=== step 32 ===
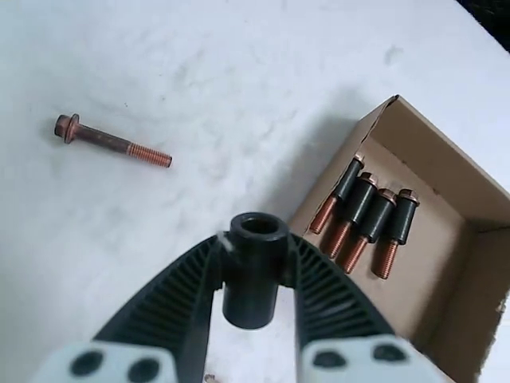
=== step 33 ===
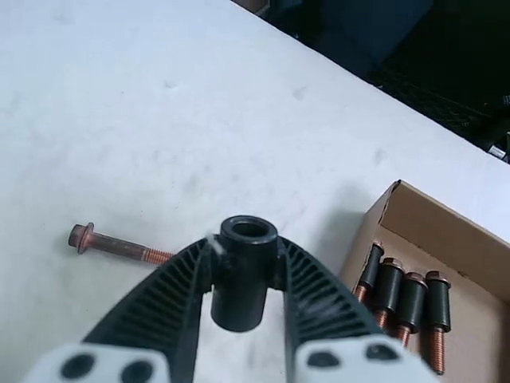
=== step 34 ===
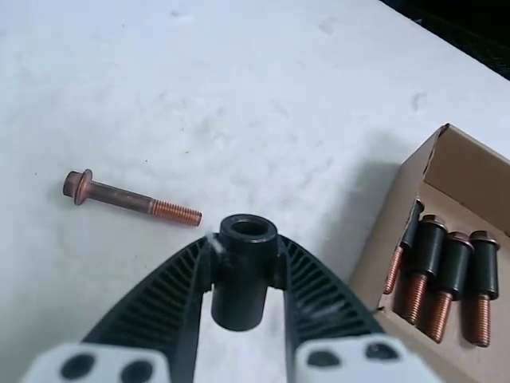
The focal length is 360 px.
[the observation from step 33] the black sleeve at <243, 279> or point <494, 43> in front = black sleeve at <243, 279>
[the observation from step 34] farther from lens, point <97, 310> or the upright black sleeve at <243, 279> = point <97, 310>
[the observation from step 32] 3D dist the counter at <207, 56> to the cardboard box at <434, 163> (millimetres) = 199
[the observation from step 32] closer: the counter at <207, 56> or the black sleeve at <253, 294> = black sleeve
